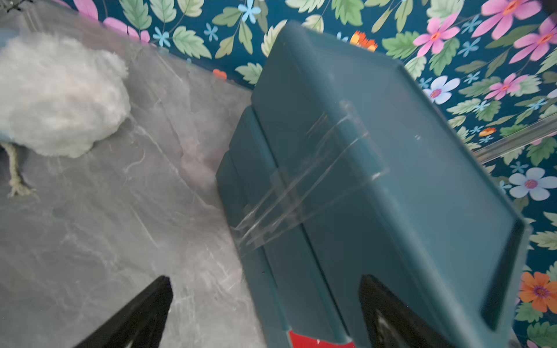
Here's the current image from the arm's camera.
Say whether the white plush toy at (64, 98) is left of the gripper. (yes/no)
yes

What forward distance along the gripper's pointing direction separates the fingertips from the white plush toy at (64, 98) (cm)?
11.7 centimeters

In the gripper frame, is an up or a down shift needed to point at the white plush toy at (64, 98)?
up

